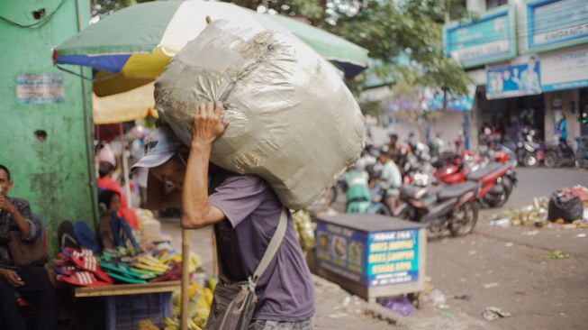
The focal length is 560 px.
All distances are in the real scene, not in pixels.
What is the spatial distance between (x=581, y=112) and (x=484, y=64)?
94.4 inches

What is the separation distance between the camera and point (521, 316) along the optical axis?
4.77 m

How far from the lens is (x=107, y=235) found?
4.70 meters

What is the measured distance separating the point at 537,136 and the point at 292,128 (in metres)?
4.16

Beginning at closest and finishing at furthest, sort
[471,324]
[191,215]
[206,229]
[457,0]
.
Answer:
[191,215] < [471,324] < [457,0] < [206,229]

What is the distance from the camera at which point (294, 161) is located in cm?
206

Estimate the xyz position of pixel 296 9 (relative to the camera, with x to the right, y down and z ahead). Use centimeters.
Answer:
(3, -187, 671)

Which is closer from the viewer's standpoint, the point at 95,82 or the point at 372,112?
the point at 95,82

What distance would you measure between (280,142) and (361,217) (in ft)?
13.4

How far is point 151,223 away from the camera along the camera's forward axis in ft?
22.6

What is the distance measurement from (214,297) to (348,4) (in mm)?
5922

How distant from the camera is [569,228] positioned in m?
4.86

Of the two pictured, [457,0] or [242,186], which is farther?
[457,0]

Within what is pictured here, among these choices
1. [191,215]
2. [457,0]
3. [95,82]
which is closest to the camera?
[191,215]

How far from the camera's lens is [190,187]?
1.87 m

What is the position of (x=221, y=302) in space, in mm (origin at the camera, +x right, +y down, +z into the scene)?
(-280, 527, 2141)

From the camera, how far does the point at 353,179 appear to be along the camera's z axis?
8.58m

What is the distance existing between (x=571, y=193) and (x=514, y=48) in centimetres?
138

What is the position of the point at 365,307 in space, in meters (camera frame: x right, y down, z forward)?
(0.65, 1.29, 5.07)

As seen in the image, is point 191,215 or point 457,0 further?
point 457,0

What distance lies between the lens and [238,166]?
2.01 meters

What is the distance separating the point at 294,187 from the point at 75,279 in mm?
2251

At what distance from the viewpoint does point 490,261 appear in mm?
6695
